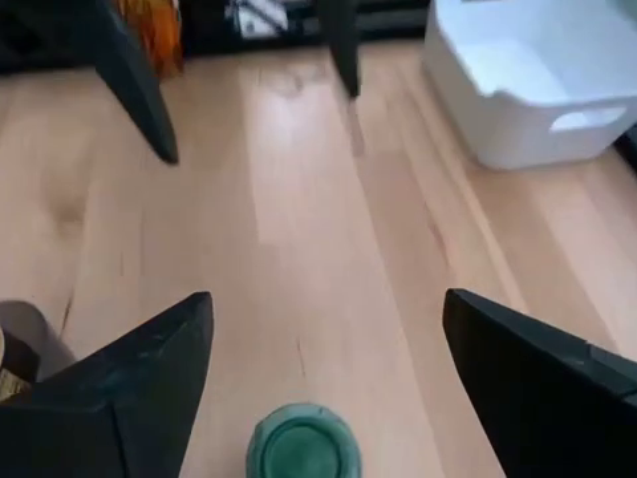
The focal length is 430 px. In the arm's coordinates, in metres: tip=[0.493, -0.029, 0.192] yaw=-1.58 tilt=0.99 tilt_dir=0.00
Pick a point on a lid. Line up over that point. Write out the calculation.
Lid: pixel (303, 446)
Going straight down, the gripper lands at: (316, 401)
Gap right in the image: about -0.006 m
Gap up in the image: about -0.018 m
Image right, in the arm's axes = (cos(yaw), sin(yaw)) = (cos(-1.58), sin(-1.58)) = (-0.009, -1.000)
Image up, in the arm's axes = (-sin(yaw), cos(yaw)) = (1.000, -0.009)
Move = gap right * image right + gap up * image up = -0.006 * (-0.009, -1.000) + (-0.018) * (1.000, -0.009) = (-0.018, 0.006) m
Target = tip + move = (0.493, -0.029) + (-0.018, 0.006) = (0.475, -0.023) m
Distance to move = sqrt((-0.018)^2 + 0.006^2) = 0.019 m
Lined up to begin with (within 0.02 m)? 0.019 < 0.02, so yes
